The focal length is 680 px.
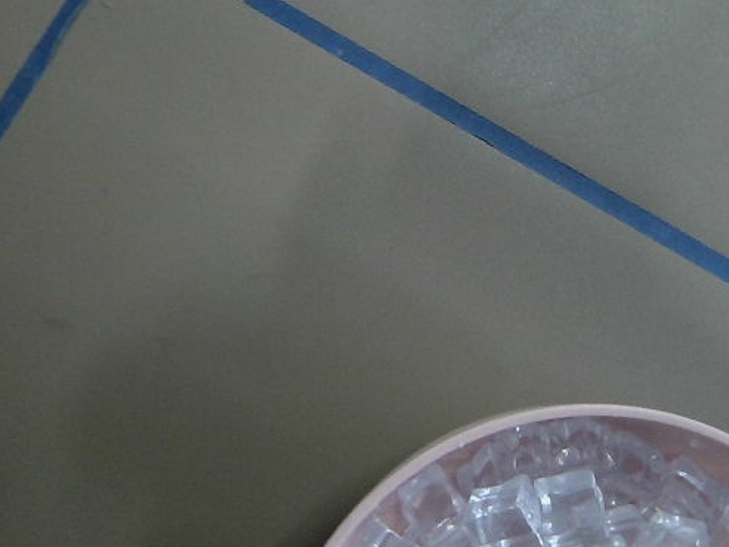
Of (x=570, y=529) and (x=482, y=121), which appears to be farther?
(x=482, y=121)

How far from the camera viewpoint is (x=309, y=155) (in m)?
0.31

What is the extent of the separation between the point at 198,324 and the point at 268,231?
0.05 m

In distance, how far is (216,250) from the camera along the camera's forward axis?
0.31 metres

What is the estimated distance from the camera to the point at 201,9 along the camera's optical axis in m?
0.31

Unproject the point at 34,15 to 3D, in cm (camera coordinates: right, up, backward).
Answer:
(-15.0, 11.8, -31.3)

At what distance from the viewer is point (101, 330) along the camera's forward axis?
1.027 feet

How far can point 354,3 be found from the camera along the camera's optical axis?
31.1 cm

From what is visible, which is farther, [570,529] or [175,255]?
[175,255]

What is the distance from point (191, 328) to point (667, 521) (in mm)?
210

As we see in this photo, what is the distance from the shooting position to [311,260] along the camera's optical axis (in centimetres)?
31.2

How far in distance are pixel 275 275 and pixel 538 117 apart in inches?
5.55

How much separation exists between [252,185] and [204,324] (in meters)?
0.07

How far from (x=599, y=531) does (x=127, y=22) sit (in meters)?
0.29

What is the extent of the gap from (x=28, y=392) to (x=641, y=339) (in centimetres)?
27.6

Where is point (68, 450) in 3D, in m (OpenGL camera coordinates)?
(-0.131, -0.078, -0.313)

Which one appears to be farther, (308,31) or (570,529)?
(308,31)

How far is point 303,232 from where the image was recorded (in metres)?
0.31

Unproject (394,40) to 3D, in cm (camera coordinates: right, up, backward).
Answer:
(1.4, 10.7, -31.1)

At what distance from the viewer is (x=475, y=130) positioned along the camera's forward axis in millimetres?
310

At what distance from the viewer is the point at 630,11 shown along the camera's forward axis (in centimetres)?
30.8
